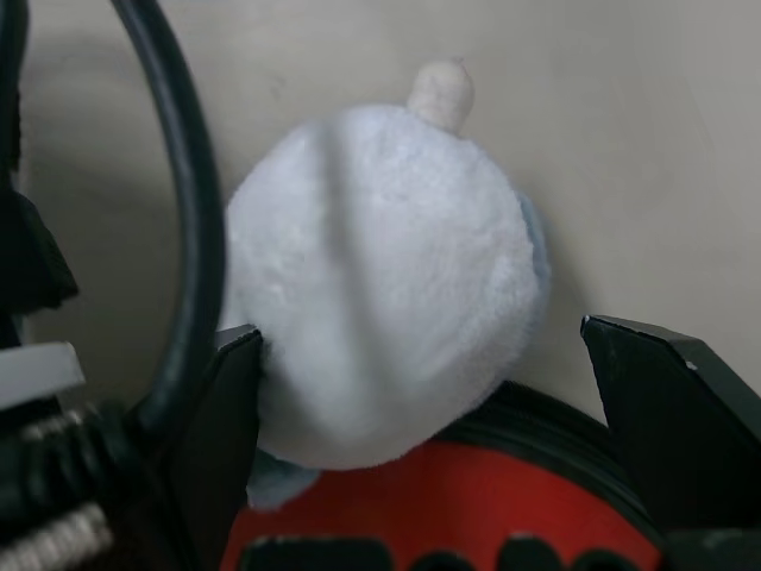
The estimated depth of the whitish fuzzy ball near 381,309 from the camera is 85mm.
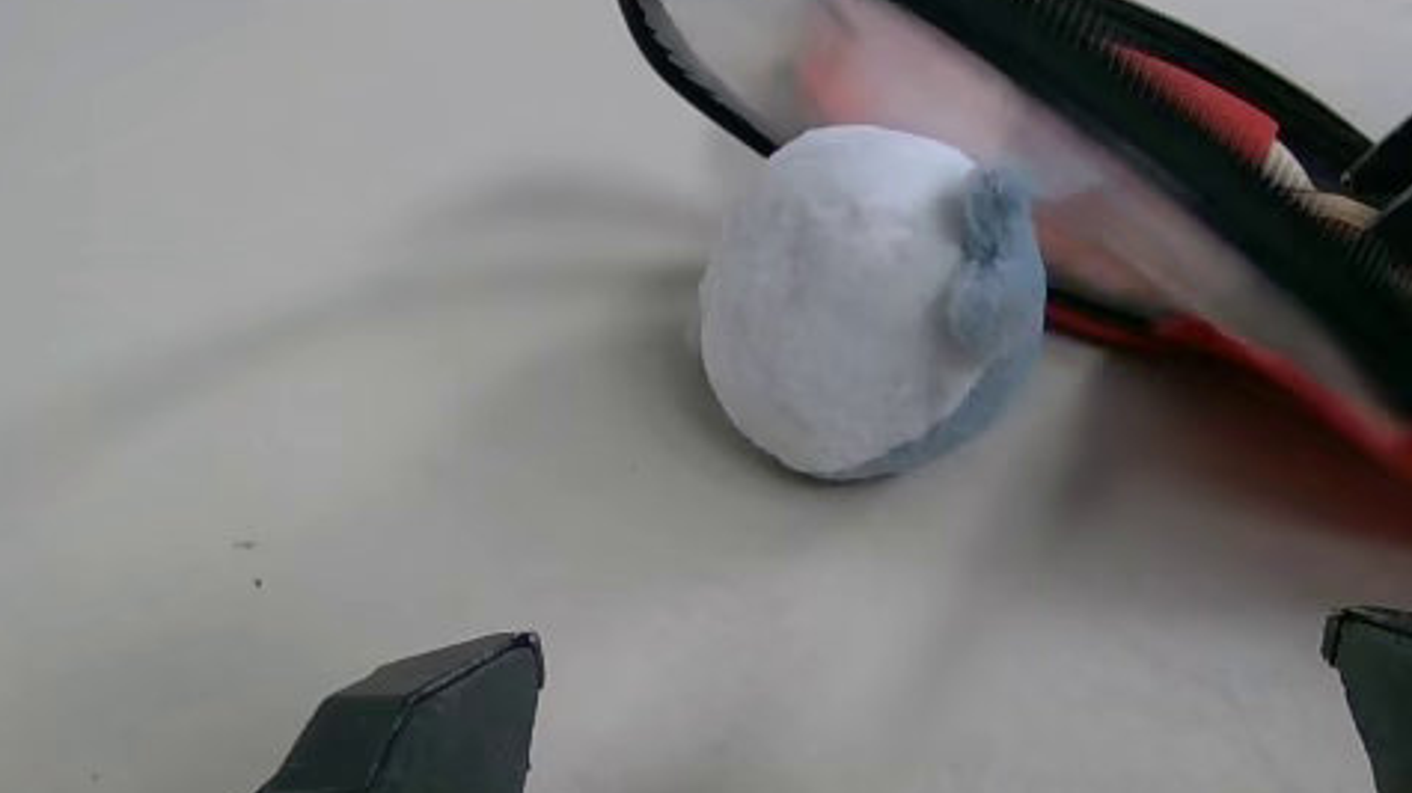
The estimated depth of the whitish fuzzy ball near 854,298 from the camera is 196mm.
